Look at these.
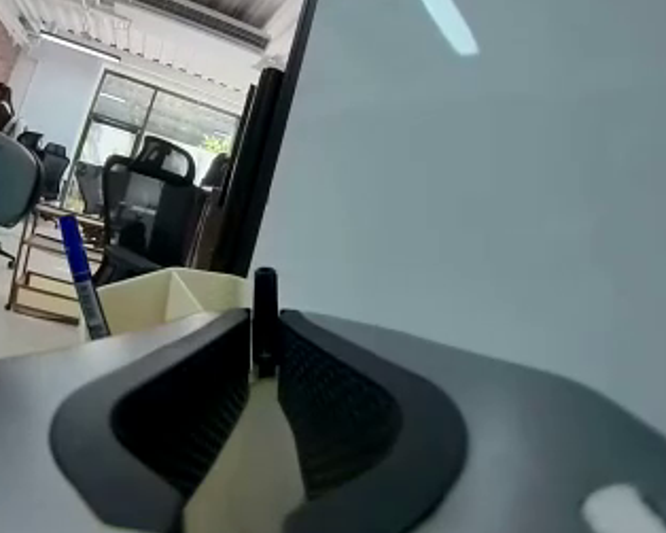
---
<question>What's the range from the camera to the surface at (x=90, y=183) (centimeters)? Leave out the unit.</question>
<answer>286.2</answer>
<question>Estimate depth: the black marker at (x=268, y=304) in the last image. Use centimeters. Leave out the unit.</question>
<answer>10.7</answer>
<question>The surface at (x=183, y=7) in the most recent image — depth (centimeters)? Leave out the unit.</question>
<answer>194.9</answer>
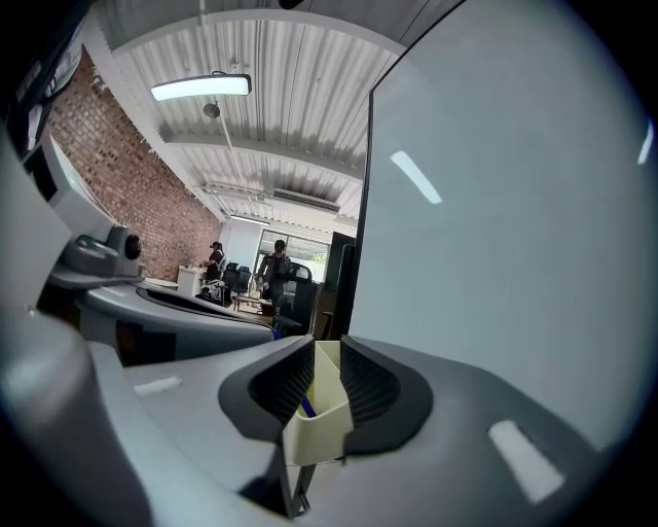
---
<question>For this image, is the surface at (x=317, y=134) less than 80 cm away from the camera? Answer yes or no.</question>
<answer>no</answer>
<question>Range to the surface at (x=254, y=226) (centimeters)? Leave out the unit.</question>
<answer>433.1</answer>
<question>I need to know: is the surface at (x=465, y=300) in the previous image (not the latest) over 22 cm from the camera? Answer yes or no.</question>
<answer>no</answer>
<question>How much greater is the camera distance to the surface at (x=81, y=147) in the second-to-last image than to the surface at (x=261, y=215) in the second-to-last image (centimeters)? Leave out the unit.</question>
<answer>297.4</answer>
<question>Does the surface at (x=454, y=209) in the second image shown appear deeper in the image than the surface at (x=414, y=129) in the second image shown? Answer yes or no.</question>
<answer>no</answer>
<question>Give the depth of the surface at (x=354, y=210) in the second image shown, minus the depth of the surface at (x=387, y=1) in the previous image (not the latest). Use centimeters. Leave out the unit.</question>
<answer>332.3</answer>
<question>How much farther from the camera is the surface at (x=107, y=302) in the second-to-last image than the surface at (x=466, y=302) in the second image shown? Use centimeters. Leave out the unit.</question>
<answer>5.9</answer>
